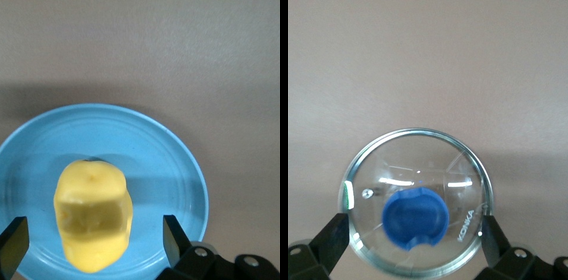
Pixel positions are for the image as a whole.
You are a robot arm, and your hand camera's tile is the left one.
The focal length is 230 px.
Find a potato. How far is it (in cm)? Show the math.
Location: (93, 214)
Opposite edges: (81, 160), (107, 265)
Size in pixels = √((107 - 81)² + (265 - 160)²) = 108 px
Real size ≈ 9.2 cm
Distance = focal length × real size / size in pixels = 230 × 9.2 / 108 = 19.6 cm
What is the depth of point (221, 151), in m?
0.216
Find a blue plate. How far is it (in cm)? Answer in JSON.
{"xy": [157, 156], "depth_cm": 21.0}
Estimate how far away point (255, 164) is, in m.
0.218
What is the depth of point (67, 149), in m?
0.214
